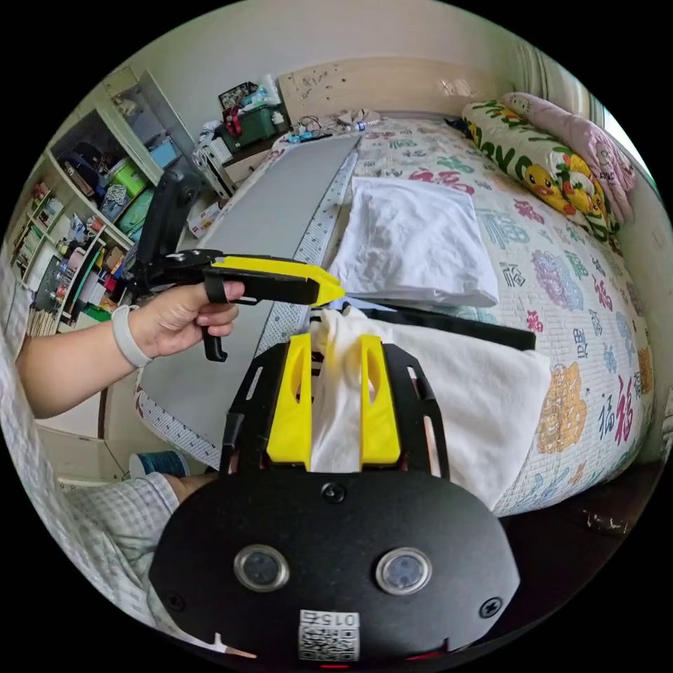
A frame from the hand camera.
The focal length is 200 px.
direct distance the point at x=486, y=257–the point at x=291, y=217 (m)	0.498
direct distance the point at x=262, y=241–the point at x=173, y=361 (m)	0.430
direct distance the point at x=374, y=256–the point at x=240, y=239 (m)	0.443
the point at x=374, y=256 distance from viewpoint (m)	0.344
